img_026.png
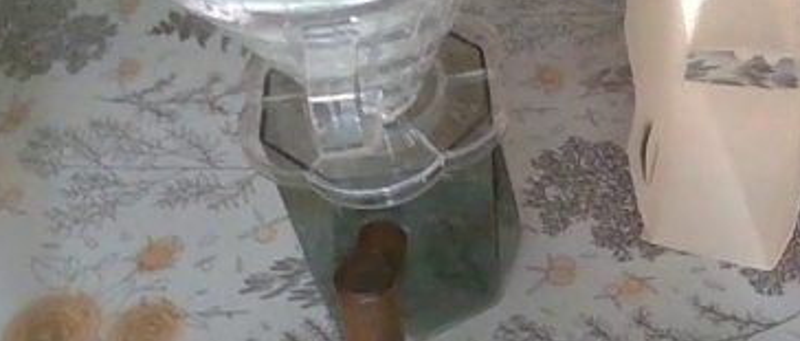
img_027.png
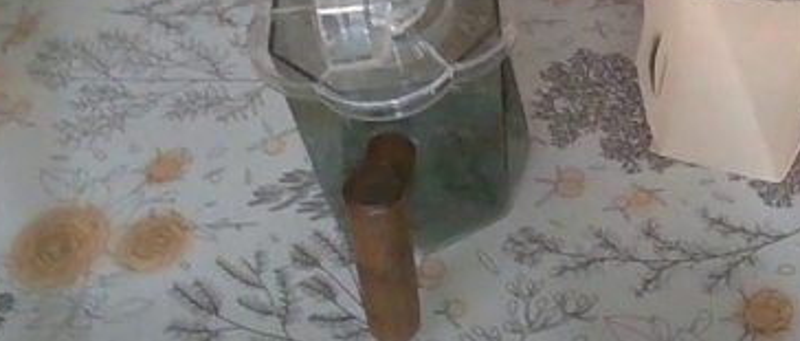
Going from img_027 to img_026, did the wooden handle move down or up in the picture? down
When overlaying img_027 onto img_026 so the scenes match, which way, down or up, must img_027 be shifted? down
